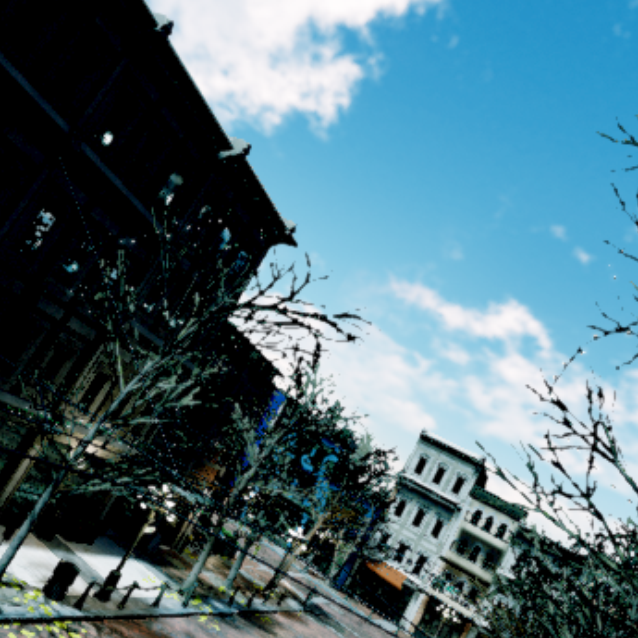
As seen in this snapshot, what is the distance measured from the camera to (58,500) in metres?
19.1

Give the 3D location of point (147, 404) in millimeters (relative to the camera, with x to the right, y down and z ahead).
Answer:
(-6458, 3181, 21397)

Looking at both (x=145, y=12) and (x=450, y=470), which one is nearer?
(x=145, y=12)

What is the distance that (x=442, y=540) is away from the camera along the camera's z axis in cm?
4665

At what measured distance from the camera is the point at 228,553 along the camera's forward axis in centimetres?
3251

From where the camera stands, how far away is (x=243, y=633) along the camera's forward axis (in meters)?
21.9

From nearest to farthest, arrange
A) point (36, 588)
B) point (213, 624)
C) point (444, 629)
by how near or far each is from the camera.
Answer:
point (36, 588)
point (213, 624)
point (444, 629)

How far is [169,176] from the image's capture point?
18.7m

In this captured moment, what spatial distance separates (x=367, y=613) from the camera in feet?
142

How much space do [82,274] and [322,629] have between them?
22907 mm

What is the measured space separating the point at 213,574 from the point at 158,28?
2299 centimetres

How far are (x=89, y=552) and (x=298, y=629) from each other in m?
12.1

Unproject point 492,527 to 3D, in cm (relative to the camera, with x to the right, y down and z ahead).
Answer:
(1291, 1593, 4637)

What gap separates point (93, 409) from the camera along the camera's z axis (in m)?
19.1

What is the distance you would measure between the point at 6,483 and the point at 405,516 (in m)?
37.2

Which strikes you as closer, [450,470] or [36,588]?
[36,588]

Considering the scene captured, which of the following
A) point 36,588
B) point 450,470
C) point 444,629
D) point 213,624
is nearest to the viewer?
point 36,588

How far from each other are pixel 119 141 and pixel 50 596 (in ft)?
40.6

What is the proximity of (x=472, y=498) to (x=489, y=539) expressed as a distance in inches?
122

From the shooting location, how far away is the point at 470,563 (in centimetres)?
4576

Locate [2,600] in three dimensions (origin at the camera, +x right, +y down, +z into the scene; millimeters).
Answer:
(-7337, 6509, 12966)

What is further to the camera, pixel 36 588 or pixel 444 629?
pixel 444 629

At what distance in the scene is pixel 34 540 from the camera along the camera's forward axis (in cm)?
1771
